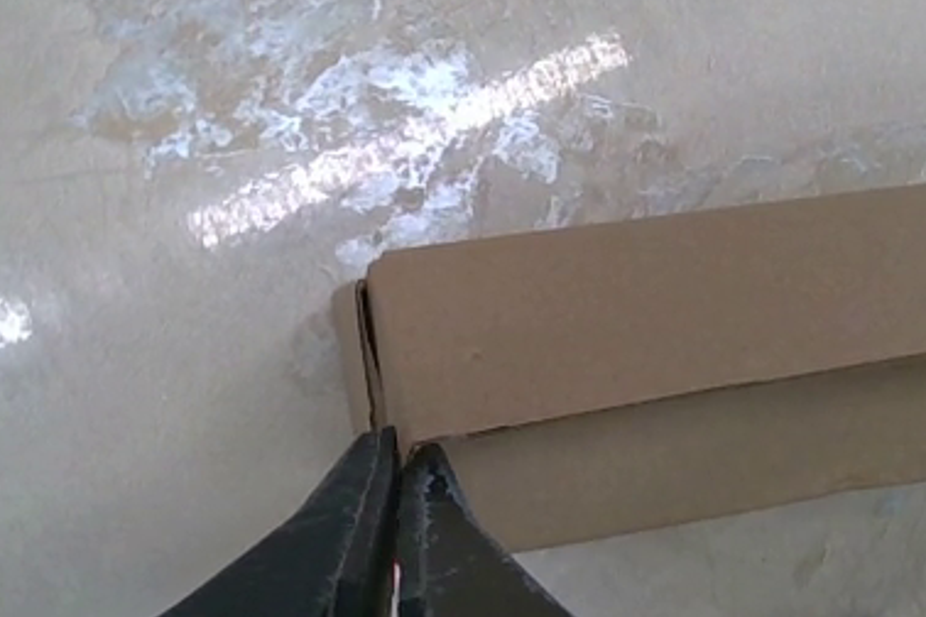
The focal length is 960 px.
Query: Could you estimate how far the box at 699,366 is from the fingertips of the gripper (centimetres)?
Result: 5.5 centimetres
